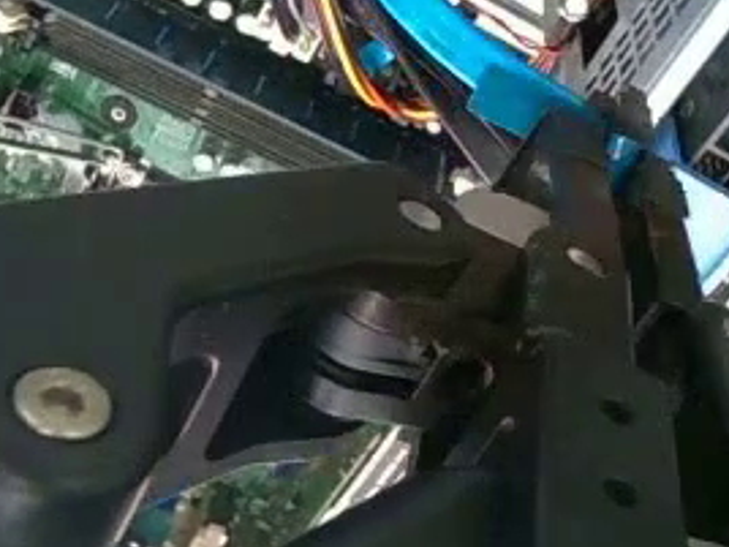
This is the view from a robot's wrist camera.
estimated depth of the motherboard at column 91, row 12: 0.315 meters
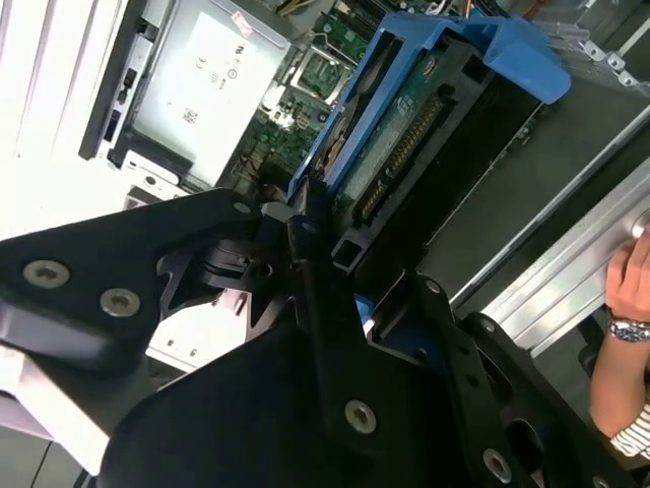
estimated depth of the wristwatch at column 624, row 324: 0.561 meters
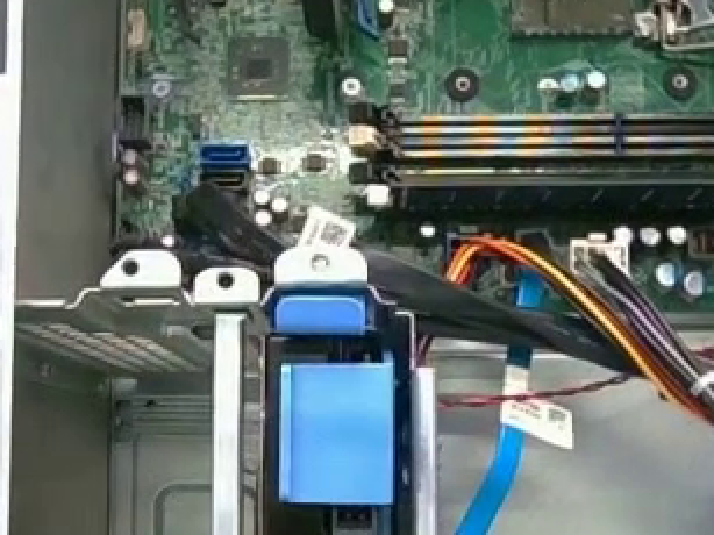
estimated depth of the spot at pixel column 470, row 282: 0.286 meters
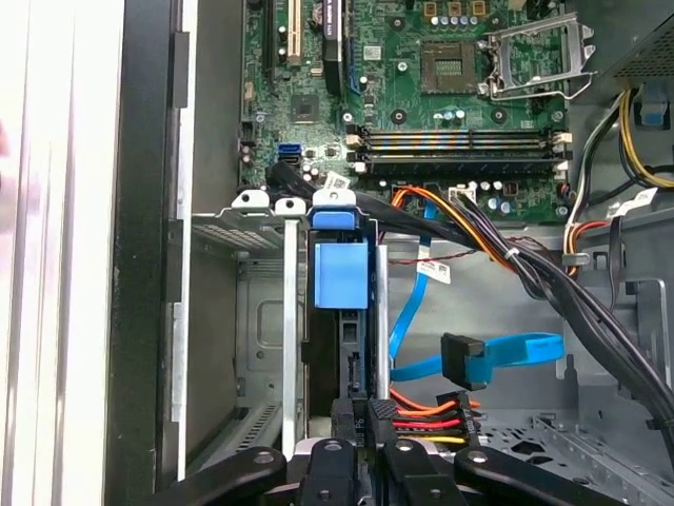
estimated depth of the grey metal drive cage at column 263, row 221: 0.193 meters
